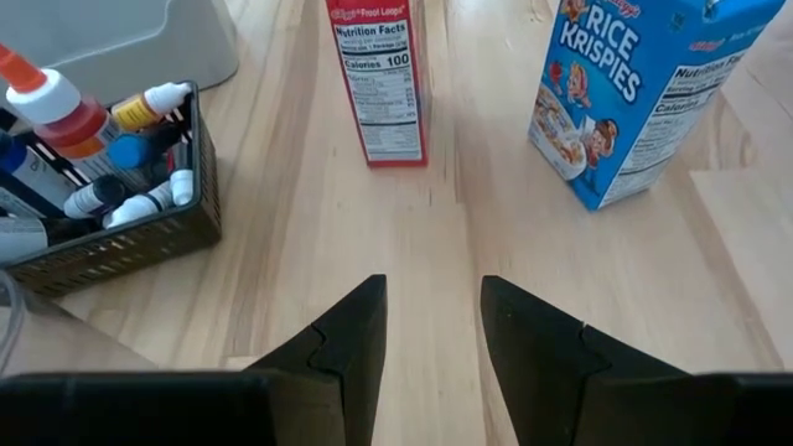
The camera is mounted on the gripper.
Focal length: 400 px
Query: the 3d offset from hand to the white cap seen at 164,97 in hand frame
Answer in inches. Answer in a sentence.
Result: Shift 6.3 inches left, 1.8 inches up and 6.6 inches forward.
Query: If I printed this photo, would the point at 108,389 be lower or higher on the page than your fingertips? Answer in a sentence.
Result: The point at 108,389 is lower in the photo.
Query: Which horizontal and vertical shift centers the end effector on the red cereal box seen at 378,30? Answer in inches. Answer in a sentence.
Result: Adjust 0.8 inches left and 3.1 inches up.
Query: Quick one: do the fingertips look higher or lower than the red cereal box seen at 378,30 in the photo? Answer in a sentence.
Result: The fingertips are lower in the photo.
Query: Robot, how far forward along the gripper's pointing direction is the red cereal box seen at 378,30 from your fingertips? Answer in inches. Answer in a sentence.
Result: It's 4.4 inches.
